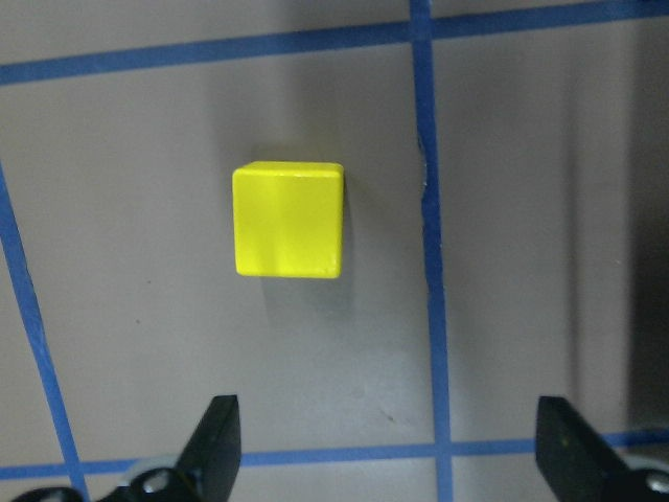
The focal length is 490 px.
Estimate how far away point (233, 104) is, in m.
0.259
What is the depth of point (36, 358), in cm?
30.4
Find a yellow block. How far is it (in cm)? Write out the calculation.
Pixel: (287, 220)
Edge pixels: (233, 220), (343, 220)
Apparent size = 343 - 233 = 110 px
Actual size ~ 5.1 cm
Depth = focal length * actual size / apparent size = 490 * 5.1 / 110 = 22.7 cm
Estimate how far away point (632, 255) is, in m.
0.276
